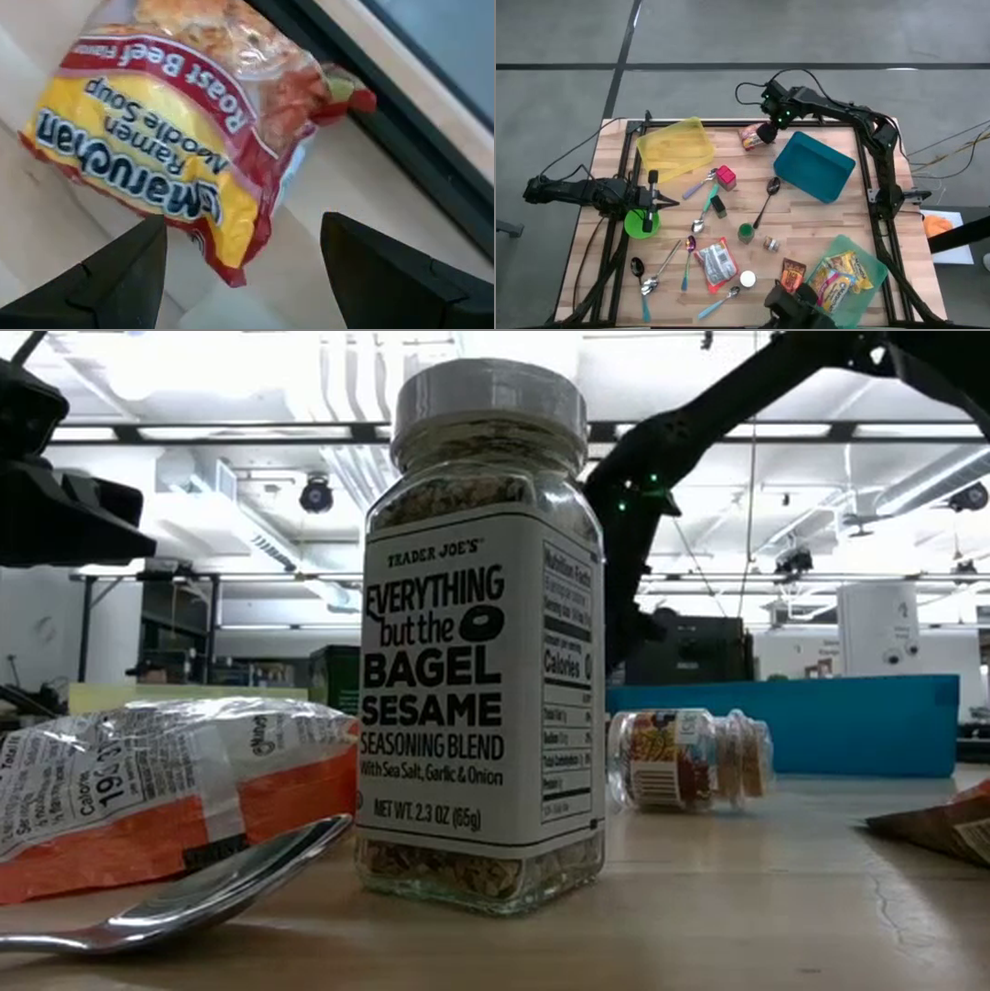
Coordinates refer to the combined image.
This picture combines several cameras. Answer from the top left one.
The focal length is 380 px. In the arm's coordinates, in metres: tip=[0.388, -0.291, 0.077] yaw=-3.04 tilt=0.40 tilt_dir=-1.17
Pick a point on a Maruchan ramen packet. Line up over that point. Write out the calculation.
Maruchan ramen packet: at (185, 139)
Where the gripper would land: (256, 220)
Offset right in the image ≈ -0.027 m
Offset up in the image ≈ 0.031 m
Image right, in the arm's axes = (cos(yaw), sin(yaw)) = (cos(-3.04), sin(-3.04)) = (-0.995, -0.101)
Image up, in the arm's axes = (-sin(yaw), cos(yaw)) = (0.101, -0.995)
Move = offset right × image right + offset up × image up = -0.027 × (-0.995, -0.101) + 0.031 × (0.101, -0.995) = (0.030, -0.028) m
New position = tip + move = (0.388, -0.291) + (0.030, -0.028) = (0.418, -0.319) m
Distance to move = √(0.030² + (-0.028)²) = 0.041 m
Lined up before the move (within 0.02 m)? 0.041 ≥ 0.02, so no
